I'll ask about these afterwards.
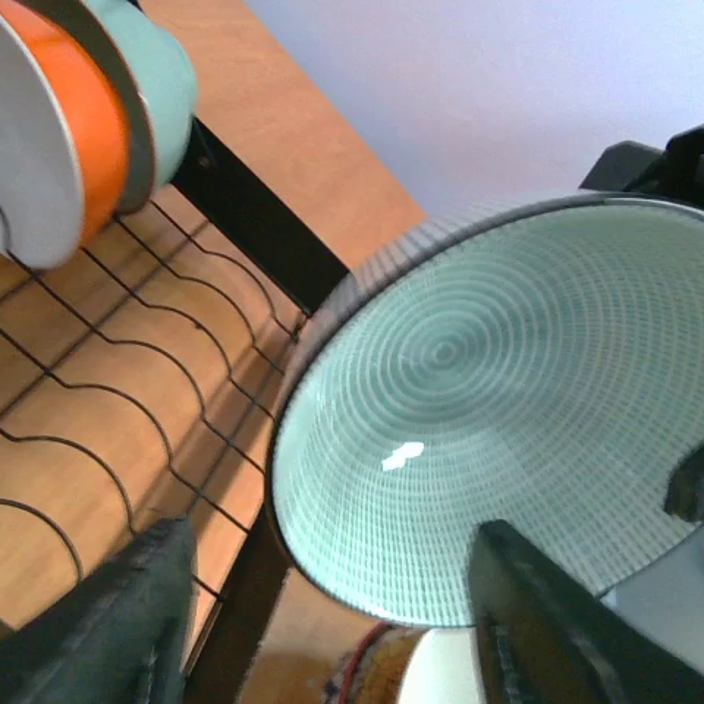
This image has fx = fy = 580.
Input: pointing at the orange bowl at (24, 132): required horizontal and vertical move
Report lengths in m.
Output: left by 0.130 meters, up by 0.049 meters
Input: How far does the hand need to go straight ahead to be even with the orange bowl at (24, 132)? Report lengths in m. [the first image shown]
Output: about 0.181 meters
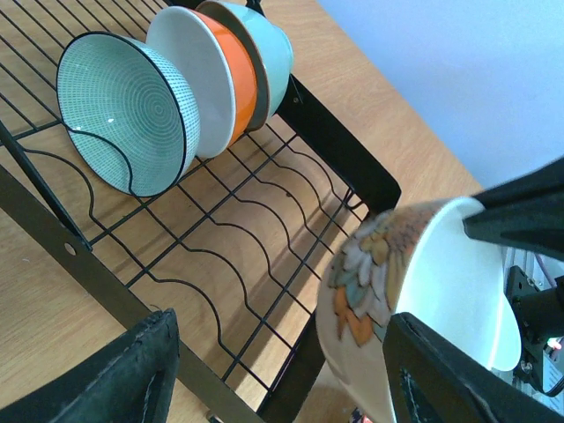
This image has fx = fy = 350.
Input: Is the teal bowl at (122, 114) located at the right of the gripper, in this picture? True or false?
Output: false
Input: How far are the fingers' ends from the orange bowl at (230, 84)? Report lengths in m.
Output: about 0.197 meters
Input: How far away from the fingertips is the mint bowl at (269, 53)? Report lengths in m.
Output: about 0.256 meters
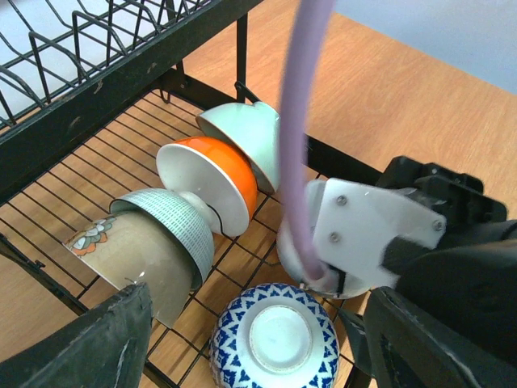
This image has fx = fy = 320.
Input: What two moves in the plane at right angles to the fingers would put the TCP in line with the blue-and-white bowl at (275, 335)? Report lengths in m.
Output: right by 0.013 meters, down by 0.134 meters
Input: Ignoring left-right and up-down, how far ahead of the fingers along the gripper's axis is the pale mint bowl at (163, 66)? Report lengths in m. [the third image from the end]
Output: about 0.240 meters
